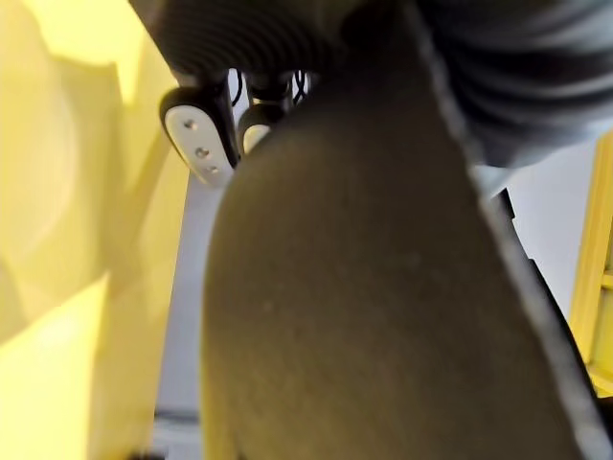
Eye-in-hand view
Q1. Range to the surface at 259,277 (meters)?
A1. Roughly 0.062 m

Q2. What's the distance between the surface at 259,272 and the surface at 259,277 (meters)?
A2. Roughly 0.001 m

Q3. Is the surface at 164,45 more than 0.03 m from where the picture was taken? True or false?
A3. True

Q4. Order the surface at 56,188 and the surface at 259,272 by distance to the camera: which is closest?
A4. The surface at 259,272

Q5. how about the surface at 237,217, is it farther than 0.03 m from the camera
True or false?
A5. True

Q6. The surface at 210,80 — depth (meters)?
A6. Roughly 0.080 m

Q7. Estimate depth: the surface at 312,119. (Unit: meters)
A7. Roughly 0.066 m

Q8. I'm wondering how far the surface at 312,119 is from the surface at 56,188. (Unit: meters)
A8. Roughly 0.146 m

